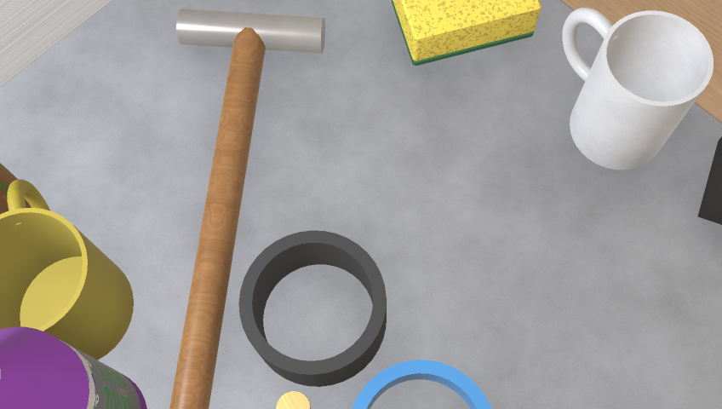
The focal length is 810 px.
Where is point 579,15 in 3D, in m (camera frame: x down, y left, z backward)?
(-0.126, -0.146, -0.546)

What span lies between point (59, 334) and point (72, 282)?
9.1cm

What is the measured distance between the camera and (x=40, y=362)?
1.317 ft

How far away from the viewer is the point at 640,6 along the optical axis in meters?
1.741

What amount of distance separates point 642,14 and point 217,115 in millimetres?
307

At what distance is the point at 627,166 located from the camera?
581 millimetres

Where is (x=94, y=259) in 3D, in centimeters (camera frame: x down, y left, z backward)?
(3.3, 16.1, -49.3)

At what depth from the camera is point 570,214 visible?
0.576m

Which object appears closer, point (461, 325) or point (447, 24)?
point (461, 325)

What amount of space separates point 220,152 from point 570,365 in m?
0.280

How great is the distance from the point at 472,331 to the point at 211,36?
0.956ft

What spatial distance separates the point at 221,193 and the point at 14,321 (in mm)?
162

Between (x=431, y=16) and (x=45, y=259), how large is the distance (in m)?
0.321

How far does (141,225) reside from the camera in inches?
22.97

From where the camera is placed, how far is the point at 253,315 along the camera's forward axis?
508 millimetres

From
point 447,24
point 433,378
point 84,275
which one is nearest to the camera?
point 84,275

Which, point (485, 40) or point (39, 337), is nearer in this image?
point (39, 337)

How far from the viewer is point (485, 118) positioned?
605 millimetres

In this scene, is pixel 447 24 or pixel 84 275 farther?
pixel 447 24

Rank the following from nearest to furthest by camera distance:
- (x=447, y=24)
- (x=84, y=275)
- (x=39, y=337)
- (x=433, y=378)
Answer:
(x=39, y=337) < (x=84, y=275) < (x=433, y=378) < (x=447, y=24)

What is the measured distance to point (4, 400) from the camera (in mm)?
380

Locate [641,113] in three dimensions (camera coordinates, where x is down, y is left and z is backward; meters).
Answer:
(-0.057, -0.175, -0.509)

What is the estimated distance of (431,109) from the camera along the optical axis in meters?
0.609
